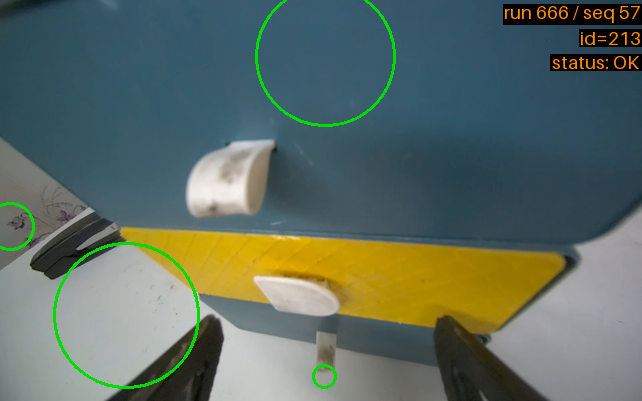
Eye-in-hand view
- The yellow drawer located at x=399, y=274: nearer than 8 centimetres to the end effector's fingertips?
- Yes.
